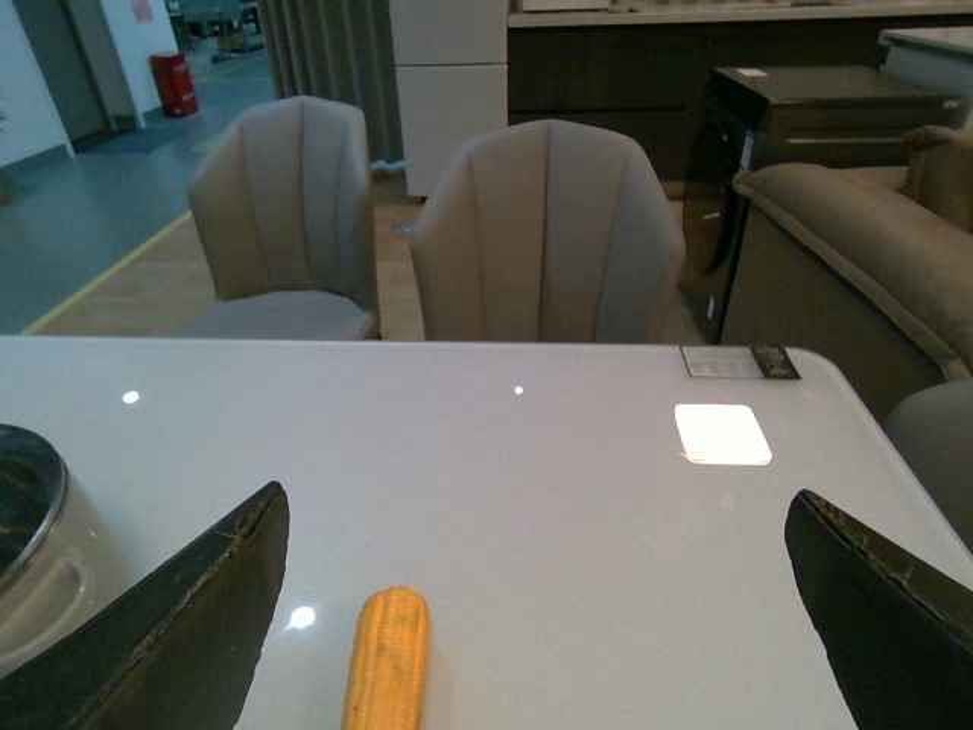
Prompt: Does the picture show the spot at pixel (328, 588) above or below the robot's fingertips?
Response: The spot at pixel (328, 588) appears below the robot's fingertips in the picture.

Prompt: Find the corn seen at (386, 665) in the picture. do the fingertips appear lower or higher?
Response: The fingertips are higher in the picture.

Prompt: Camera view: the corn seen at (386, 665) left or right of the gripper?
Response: Confirmed: left.

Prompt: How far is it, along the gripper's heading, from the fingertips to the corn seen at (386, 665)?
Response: 0.161 m from the fingertips.

